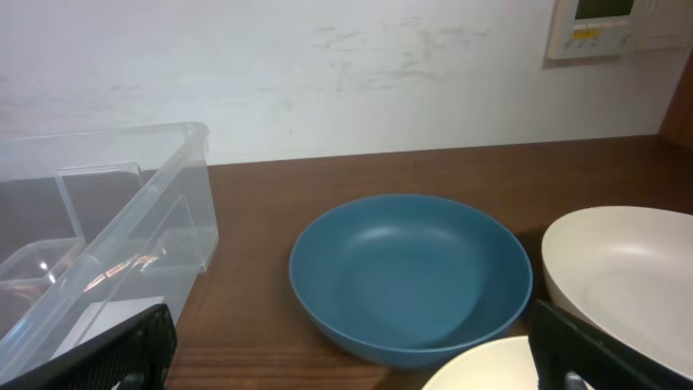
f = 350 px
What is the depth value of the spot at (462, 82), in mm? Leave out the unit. 575
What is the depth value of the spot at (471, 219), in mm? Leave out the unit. 354
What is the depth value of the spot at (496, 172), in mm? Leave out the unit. 529
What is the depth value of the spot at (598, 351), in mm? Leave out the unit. 69
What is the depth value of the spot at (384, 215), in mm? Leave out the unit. 390
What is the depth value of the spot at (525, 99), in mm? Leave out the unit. 590
